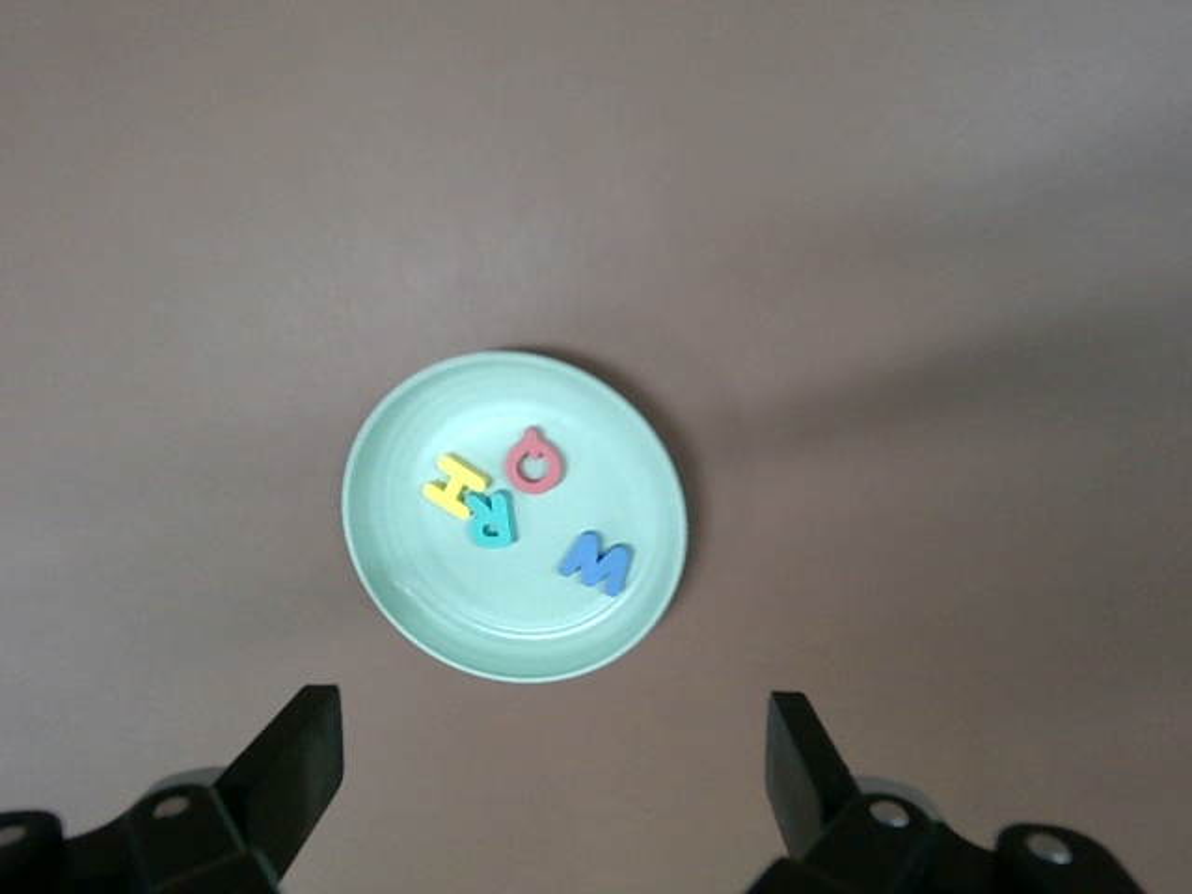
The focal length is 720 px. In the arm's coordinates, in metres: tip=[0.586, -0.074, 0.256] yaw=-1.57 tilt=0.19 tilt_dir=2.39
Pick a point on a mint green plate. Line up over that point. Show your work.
Mint green plate: at (606, 438)
Where the gripper would land: (642, 464)
Offset right in the picture ≈ -0.021 m
Offset up in the picture ≈ 0.013 m
Picture right, in the arm's axes = (cos(yaw), sin(yaw)) = (cos(-1.57), sin(-1.57)) = (0.001, -1.000)
Picture up, in the arm's axes = (-sin(yaw), cos(yaw)) = (1.000, 0.001)
Move = offset right * picture right + offset up * picture up = -0.021 * (0.001, -1.000) + 0.013 * (1.000, 0.001) = (0.013, 0.021) m
New position = tip + move = (0.586, -0.074) + (0.013, 0.021) = (0.599, -0.053) m
Distance to move = sqrt(0.013^2 + 0.021^2) = 0.025 m
Lined up already (within 0.02 m)? 0.025 >= 0.02, so no
